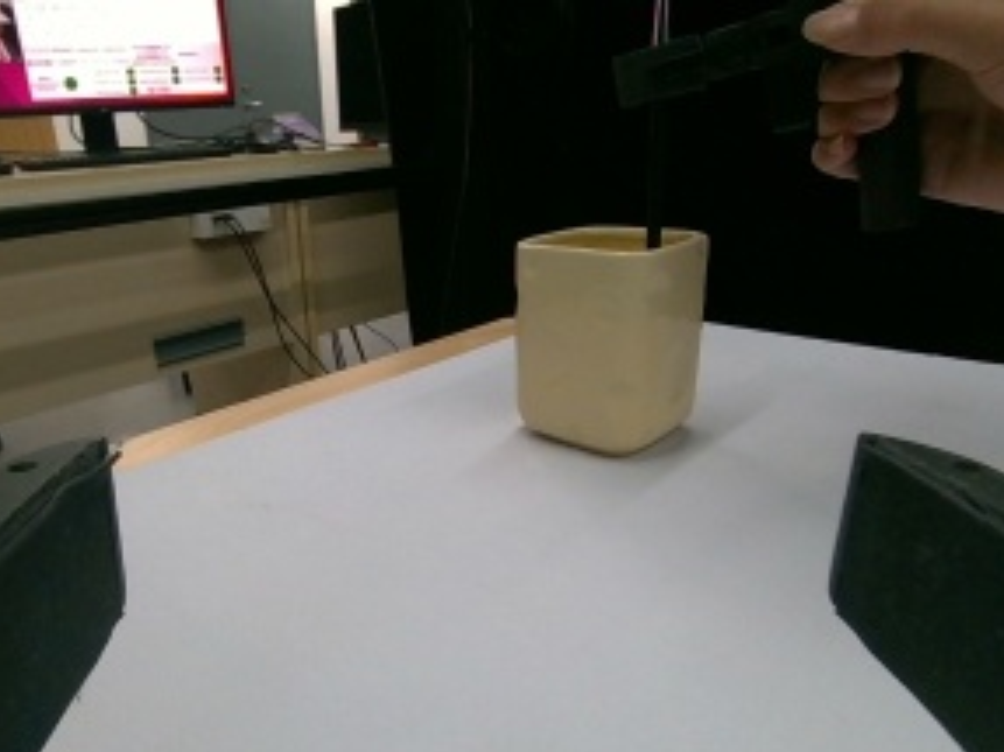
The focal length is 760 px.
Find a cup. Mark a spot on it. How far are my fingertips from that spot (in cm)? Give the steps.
Where the fingertips would meet: pixel (458, 471), depth: about 11.4 cm
Cup: pixel (610, 295), depth: about 37.2 cm
Forward = object depth - fingertip depth = 37.2 - 11.4 = 25.8 cm
Right of the fingertips: about 9.7 cm
Down from the fingertips: about -6.9 cm
Distance = sqrt(forward^2 + right^2 + down^2) = sqrt(25.8^2 + 9.7^2 + (-6.9)^2) = 28.4 cm
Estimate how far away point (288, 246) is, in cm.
166.1
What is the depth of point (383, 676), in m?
0.256
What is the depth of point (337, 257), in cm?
175.0
